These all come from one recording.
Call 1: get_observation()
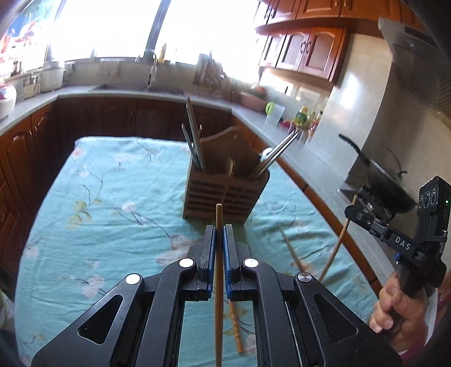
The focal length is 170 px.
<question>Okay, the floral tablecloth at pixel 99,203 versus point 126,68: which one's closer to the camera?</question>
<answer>The floral tablecloth at pixel 99,203</answer>
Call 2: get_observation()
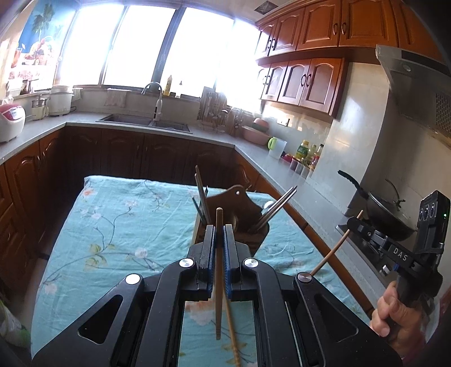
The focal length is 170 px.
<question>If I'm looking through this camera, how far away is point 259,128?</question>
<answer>Approximately 1.73 m</answer>
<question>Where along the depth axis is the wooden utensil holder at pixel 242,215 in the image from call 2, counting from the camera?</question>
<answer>Approximately 0.37 m</answer>
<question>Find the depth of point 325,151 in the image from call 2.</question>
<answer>Approximately 0.90 m</answer>
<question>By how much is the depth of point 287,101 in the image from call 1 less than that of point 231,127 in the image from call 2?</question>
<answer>0.28 m</answer>
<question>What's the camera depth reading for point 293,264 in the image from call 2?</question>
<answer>Approximately 0.44 m</answer>
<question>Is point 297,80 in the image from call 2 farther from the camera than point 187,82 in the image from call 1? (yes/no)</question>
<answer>No</answer>
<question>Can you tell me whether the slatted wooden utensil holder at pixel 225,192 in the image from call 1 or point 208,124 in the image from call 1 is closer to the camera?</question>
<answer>The slatted wooden utensil holder at pixel 225,192 in the image from call 1</answer>
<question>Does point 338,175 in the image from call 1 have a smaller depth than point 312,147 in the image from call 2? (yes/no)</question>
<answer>Yes</answer>
